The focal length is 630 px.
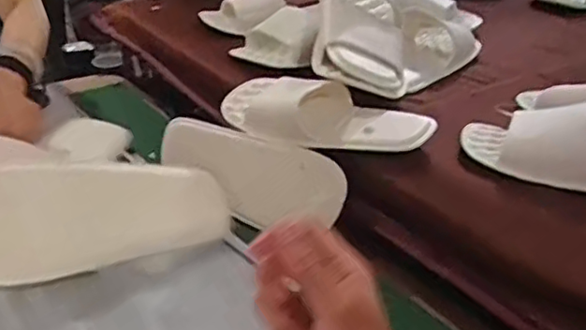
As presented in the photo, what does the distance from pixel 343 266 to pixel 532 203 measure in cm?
24.9

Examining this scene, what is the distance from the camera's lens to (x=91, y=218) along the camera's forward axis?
1.900 feet

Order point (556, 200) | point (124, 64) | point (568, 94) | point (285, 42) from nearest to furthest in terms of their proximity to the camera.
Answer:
point (556, 200), point (568, 94), point (285, 42), point (124, 64)

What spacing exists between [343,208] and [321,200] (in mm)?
24

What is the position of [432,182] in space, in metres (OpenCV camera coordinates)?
(0.133, 0.017, 0.603)

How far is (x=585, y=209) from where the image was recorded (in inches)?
21.02

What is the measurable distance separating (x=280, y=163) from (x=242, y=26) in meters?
0.290

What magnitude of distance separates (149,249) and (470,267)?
298mm

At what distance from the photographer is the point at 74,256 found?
22.49 inches

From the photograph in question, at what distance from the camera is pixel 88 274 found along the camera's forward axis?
57.6 centimetres

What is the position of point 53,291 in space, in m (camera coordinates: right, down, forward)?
(-0.218, 0.115, 0.563)

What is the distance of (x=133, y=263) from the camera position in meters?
0.593

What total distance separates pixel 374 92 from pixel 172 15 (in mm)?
408

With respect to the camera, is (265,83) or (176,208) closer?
(176,208)

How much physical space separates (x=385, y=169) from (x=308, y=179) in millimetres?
79

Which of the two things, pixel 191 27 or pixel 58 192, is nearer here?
pixel 58 192

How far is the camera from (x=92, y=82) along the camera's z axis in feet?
3.369

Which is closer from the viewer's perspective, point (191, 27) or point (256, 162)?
point (256, 162)

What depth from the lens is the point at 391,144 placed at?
61.0cm

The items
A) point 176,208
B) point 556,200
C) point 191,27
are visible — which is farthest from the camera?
point 191,27

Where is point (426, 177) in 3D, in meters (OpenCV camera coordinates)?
(0.128, 0.012, 0.605)

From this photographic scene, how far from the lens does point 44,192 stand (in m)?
0.560

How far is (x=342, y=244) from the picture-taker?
15.68 inches
